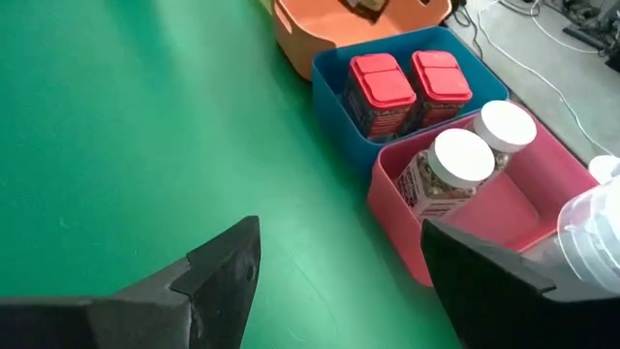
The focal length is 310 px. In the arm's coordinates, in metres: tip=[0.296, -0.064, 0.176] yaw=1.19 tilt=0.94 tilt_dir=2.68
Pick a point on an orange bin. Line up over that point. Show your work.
Orange bin: pixel (336, 27)
Spot straight below the gripper: (302, 315)
Error right in the picture ≈ 0.039 m
Error up in the picture ≈ 0.387 m
Picture right, in the arm's axes = (cos(yaw), sin(yaw)) = (cos(1.19), sin(1.19)) = (0.372, 0.928)
Picture up, in the arm's axes = (-sin(yaw), cos(yaw)) = (-0.928, 0.372)
Move = error right × picture right + error up × picture up = 0.039 × (0.372, 0.928) + 0.387 × (-0.928, 0.372) = (-0.345, 0.180) m
Target = tip + move = (0.296, -0.064) + (-0.345, 0.180) = (-0.049, 0.116) m
Length of the move = √((-0.345)² + 0.180²) = 0.389 m
Already lined up (within 0.02 m)? 0.389 ≥ 0.02, so no
